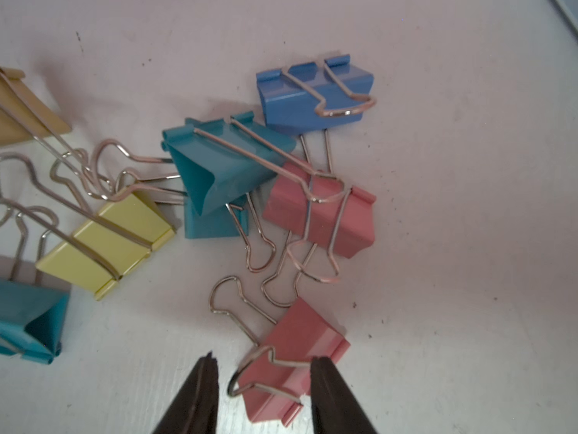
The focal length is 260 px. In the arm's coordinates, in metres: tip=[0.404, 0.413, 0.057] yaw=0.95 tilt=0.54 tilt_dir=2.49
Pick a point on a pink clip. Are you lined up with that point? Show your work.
Pink clip: pixel (296, 334)
Spot straight below the gripper: (271, 338)
Error right in the image ≈ 0.012 m
Error up in the image ≈ 0.002 m
Image right, in the arm's axes = (cos(yaw), sin(yaw)) = (cos(0.95), sin(0.95)) = (0.582, 0.813)
Image up, in the arm's axes = (-sin(yaw), cos(yaw)) = (-0.813, 0.582)
Move = error right × image right + error up × image up = 0.012 × (0.582, 0.813) + 0.002 × (-0.813, 0.582) = (0.005, 0.011) m
New position = tip + move = (0.404, 0.413) + (0.005, 0.011) = (0.409, 0.424) m
Length of the move = √(0.005² + 0.011²) = 0.012 m
Lined up (within 0.02 m)? 0.012 < 0.02, so yes
